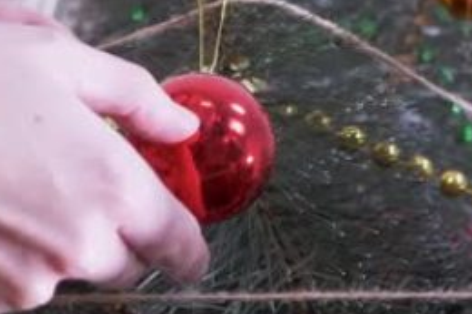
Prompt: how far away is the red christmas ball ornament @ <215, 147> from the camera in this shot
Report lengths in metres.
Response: About 0.801 metres.

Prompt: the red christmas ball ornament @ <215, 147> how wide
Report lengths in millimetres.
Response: Roughly 61 millimetres.

